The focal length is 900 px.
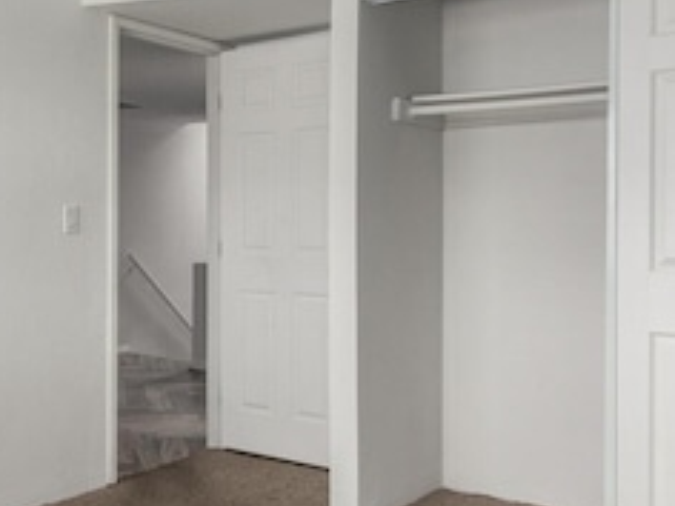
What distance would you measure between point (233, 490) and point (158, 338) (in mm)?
4242

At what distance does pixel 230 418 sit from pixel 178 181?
4587 millimetres

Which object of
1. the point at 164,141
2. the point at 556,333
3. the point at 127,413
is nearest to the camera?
the point at 556,333

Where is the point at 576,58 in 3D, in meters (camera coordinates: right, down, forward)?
(0.90, -0.76, 3.56)

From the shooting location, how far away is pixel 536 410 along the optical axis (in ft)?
12.2

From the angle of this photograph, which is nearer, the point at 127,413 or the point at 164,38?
the point at 164,38

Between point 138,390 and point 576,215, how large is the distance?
3.58 meters

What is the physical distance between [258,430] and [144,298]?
380 centimetres

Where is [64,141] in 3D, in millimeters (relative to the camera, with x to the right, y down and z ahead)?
(-1159, -472, 3651)

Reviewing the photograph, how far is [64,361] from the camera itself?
368cm

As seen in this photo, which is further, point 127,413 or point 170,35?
point 127,413

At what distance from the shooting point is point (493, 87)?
374 cm

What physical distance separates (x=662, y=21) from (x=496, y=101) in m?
0.68

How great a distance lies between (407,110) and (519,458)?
1.48 metres

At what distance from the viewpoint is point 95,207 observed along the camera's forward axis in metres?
3.82

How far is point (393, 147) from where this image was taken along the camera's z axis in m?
3.54

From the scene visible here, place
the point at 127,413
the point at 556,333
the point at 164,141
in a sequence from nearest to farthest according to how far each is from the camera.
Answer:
the point at 556,333
the point at 127,413
the point at 164,141

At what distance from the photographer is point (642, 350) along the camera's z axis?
113 inches

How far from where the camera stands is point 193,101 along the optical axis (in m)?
7.20

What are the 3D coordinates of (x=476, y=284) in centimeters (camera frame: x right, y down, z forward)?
(55, 12, 381)

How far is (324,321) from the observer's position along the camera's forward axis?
432cm

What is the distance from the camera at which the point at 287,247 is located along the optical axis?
441cm

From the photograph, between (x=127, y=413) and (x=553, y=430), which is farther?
(x=127, y=413)
